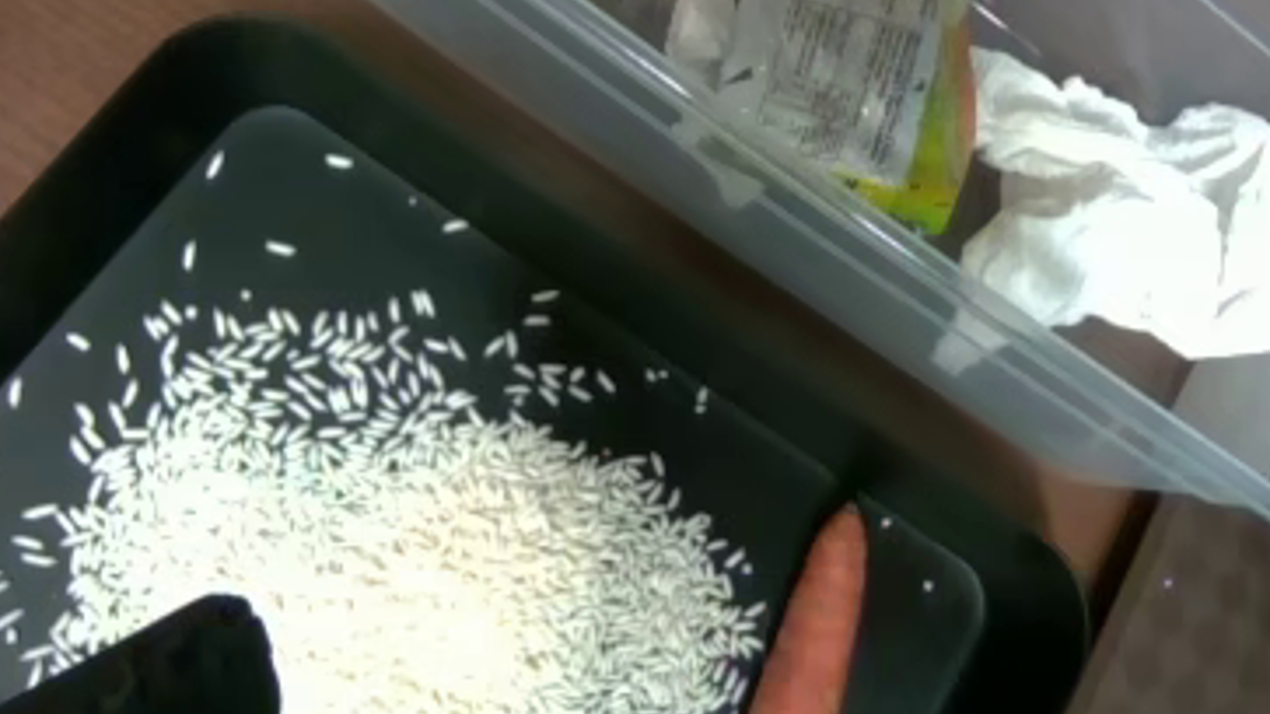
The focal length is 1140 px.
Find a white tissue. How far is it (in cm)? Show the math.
Location: (1152, 232)
Endpoints: (1131, 326), (1181, 115)
Apparent span = √((1181 − 1131)² + (326 − 115)²) = 217 px
Physical span ≈ 6.3 cm
Depth = focal length × physical span ÷ apparent span = 1140 × 6.3 ÷ 217 = 33.1 cm
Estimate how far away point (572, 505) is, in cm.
29.7
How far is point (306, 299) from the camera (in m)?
0.286
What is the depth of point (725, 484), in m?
0.310
